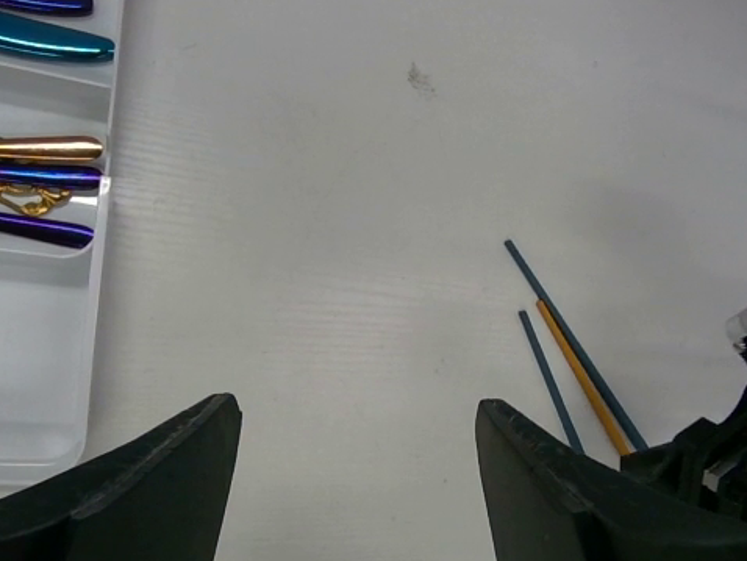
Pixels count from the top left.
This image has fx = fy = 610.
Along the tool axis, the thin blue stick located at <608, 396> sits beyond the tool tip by 0.155 m.
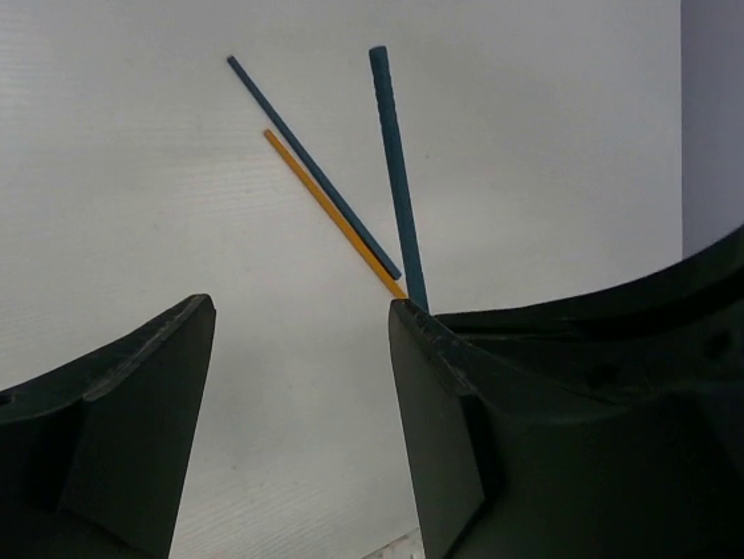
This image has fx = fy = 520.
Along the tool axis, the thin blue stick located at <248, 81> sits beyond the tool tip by 0.187 m.
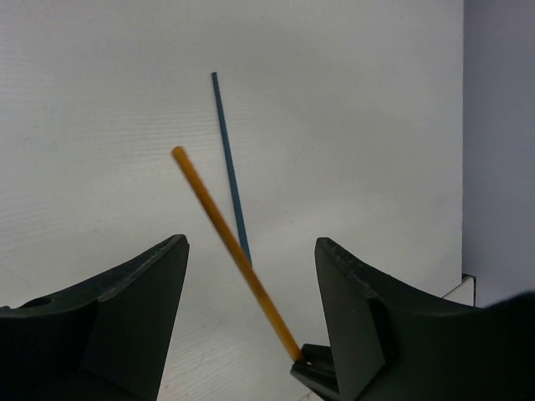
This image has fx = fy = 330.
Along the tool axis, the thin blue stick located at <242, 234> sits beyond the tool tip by 0.098 m.
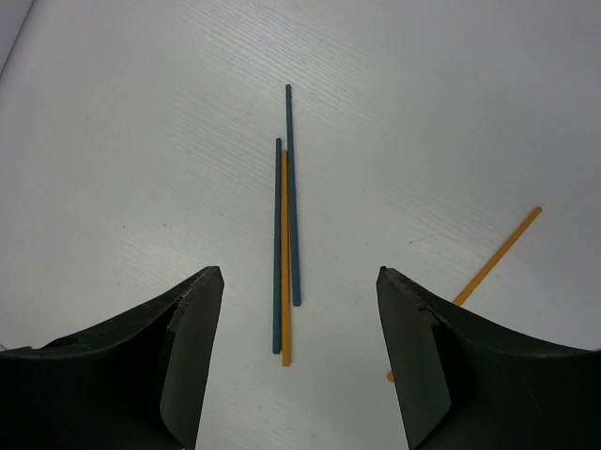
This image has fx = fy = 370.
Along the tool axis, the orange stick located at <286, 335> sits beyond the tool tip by 0.056 m.
